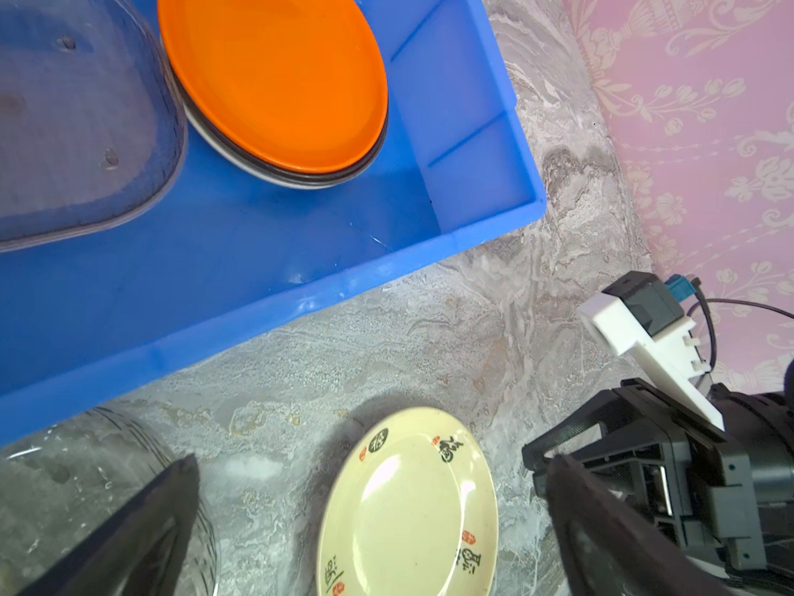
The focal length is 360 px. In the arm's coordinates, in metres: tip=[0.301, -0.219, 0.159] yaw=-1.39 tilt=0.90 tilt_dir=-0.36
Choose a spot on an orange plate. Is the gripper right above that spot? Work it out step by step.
Orange plate: pixel (274, 62)
Going straight down, the gripper lands at: (241, 421)
Gap right in the image ≈ -0.006 m (measured in the arm's xy plane; from this camera angle, the point appears right of the landing spot)
Gap up in the image ≈ 0.211 m
Image right, in the arm's axes = (cos(yaw), sin(yaw)) = (cos(-1.39), sin(-1.39)) = (0.180, -0.984)
Image up, in the arm's axes = (-sin(yaw), cos(yaw)) = (0.984, 0.180)
Move = gap right × image right + gap up × image up = -0.006 × (0.180, -0.984) + 0.211 × (0.984, 0.180) = (0.207, 0.044) m
New position = tip + move = (0.301, -0.219) + (0.207, 0.044) = (0.508, -0.175) m
Length of the move = √(0.207² + 0.044²) = 0.212 m
Lined up (within 0.02 m)? 0.212 ≥ 0.02, so no
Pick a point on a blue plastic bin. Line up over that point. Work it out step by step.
Blue plastic bin: pixel (503, 222)
Going straight down, the gripper lands at: (241, 421)
Gap right in the image ≈ 0.127 m
Gap up in the image ≈ 0.111 m
Image right, in the arm's axes = (cos(yaw), sin(yaw)) = (cos(-1.39), sin(-1.39)) = (0.180, -0.984)
Image up, in the arm's axes = (-sin(yaw), cos(yaw)) = (0.984, 0.180)
Move = gap right × image right + gap up × image up = 0.127 × (0.180, -0.984) + 0.111 × (0.984, 0.180) = (0.132, -0.105) m
New position = tip + move = (0.301, -0.219) + (0.132, -0.105) = (0.433, -0.324) m
Length of the move = √(0.132² + (-0.105)²) = 0.169 m
Lined up to begin with (within 0.02 m)? 0.169 ≥ 0.02, so no
